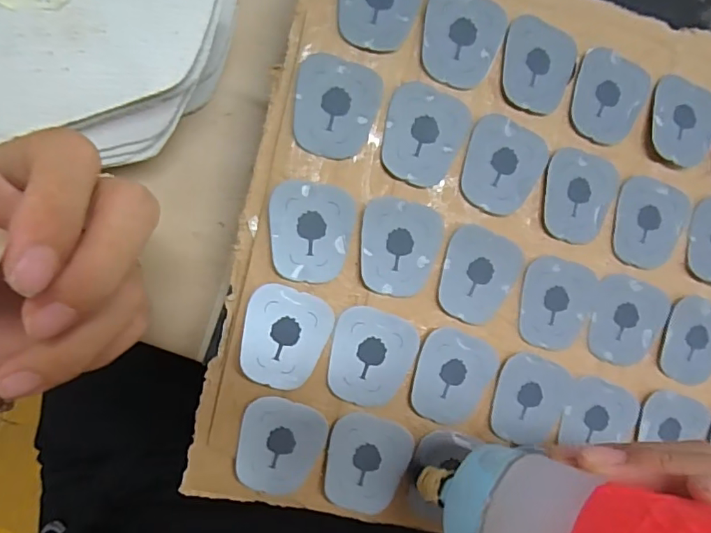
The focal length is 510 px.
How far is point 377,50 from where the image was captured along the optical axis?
0.206 metres

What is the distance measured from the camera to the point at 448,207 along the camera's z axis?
0.708 ft

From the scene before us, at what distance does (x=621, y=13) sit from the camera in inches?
9.28

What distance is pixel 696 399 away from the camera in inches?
9.78

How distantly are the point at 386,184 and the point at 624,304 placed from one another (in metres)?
0.122

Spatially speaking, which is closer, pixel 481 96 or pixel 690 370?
pixel 481 96

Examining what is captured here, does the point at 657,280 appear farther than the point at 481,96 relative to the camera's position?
Yes

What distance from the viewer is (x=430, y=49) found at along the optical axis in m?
0.211

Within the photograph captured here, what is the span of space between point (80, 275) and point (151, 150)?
0.081m

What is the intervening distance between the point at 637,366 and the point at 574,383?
0.106 ft

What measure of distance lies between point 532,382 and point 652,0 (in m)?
0.182

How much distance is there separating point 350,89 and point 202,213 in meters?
0.082

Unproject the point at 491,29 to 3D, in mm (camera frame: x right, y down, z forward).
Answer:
(55, -97, 215)

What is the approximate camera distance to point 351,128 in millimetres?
204

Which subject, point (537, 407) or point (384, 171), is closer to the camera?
point (384, 171)

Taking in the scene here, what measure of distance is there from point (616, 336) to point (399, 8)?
17.0cm

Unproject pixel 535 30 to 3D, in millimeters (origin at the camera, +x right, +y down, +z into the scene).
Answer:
(75, -99, 221)

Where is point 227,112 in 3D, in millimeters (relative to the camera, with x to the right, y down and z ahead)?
(-57, -68, 222)

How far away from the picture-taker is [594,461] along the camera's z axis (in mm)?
172

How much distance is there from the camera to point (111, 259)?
0.140m

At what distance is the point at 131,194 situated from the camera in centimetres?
14.7
